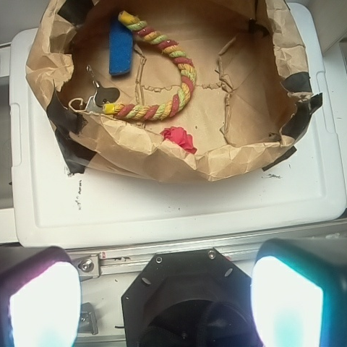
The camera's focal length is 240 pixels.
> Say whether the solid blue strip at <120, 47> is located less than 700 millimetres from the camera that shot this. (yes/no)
Yes.
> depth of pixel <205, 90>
The camera is 316 millimetres from pixel <205, 90>.
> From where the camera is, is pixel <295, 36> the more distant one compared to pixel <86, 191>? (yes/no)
No.
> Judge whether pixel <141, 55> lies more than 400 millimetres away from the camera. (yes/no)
No.
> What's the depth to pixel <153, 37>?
Approximately 295 millimetres.
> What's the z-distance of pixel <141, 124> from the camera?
It's about 302 millimetres away.
